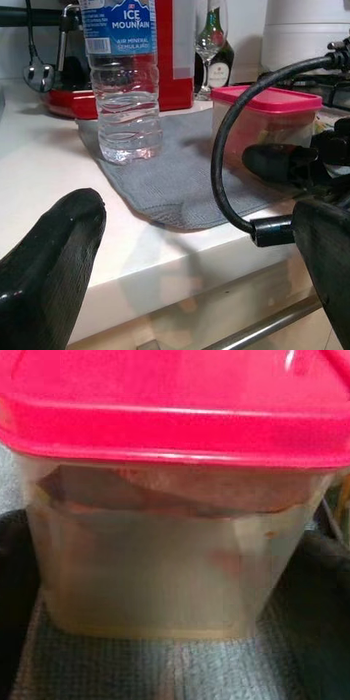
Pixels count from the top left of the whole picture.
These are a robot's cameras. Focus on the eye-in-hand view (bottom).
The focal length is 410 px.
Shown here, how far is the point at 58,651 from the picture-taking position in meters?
0.09

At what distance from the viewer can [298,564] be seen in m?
0.09

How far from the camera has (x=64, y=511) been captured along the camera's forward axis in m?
0.07

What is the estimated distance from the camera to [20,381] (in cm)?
5.8

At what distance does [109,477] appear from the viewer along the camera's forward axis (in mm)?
62

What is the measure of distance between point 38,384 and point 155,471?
22 mm

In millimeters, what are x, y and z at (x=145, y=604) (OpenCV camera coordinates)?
(-6, 16, 84)

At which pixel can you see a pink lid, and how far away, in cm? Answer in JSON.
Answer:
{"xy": [177, 446], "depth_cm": 5.7}

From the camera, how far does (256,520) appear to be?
7.0cm

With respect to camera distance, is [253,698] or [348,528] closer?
[253,698]

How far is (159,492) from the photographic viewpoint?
2.55 inches

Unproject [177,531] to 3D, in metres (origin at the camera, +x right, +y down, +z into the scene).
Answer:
(0.000, 0.001, 0.071)

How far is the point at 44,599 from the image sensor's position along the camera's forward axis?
92mm

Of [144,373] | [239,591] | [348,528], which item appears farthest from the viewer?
[348,528]

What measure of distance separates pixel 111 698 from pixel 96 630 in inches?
0.54

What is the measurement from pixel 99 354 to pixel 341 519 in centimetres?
7.7

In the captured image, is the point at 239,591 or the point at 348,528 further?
the point at 348,528

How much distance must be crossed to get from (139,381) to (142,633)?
0.05m
